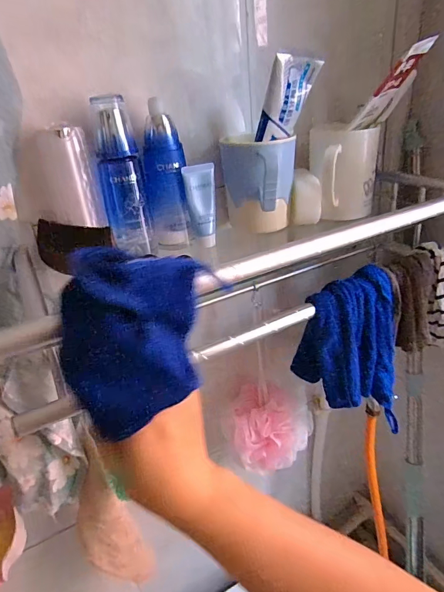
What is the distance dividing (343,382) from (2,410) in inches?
15.20

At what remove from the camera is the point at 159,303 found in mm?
248

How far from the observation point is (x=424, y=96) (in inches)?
22.17

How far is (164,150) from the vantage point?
0.403 metres

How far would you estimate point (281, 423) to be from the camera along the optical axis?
21.07 inches

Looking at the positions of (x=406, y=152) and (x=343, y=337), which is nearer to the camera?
(x=343, y=337)

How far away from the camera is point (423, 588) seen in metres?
0.258

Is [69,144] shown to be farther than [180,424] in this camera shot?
Yes

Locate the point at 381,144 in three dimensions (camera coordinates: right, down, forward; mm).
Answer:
(252, -239, 605)

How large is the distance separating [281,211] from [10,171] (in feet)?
0.951

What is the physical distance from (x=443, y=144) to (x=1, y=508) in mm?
744

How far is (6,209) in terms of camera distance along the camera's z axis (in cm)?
35.8

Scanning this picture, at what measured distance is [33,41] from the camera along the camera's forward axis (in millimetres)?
350

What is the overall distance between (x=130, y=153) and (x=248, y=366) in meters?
0.367

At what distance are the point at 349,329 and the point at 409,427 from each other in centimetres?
38.2

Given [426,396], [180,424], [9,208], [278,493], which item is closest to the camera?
[180,424]

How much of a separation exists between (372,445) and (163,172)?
55.5 cm

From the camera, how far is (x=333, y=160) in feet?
1.419

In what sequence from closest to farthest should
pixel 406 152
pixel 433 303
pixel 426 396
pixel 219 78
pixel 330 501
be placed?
pixel 219 78 < pixel 433 303 < pixel 406 152 < pixel 426 396 < pixel 330 501

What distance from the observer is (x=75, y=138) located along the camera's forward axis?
1.184ft

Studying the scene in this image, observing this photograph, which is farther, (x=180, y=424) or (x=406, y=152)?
(x=406, y=152)

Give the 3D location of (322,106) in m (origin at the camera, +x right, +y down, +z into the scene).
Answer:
(0.141, -0.266, 0.535)

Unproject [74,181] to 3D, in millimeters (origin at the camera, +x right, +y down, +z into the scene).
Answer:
(-145, -113, 377)
